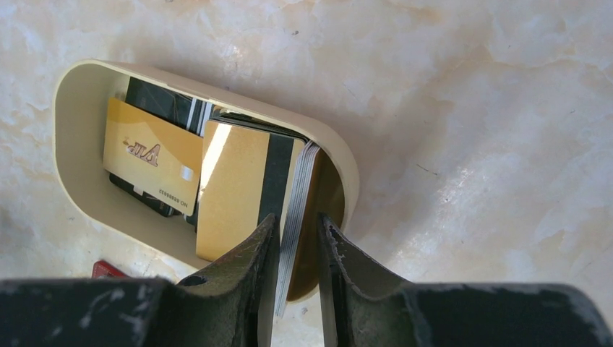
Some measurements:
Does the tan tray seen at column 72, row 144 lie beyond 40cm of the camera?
no
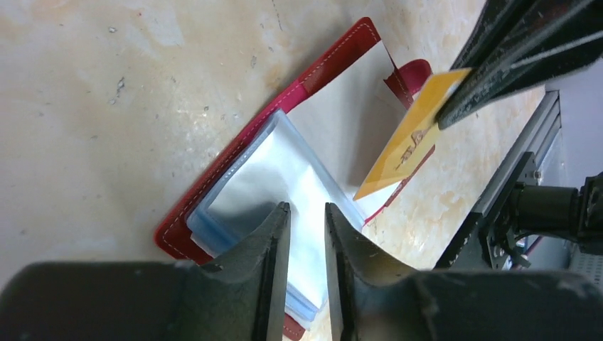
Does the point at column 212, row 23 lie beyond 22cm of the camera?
no
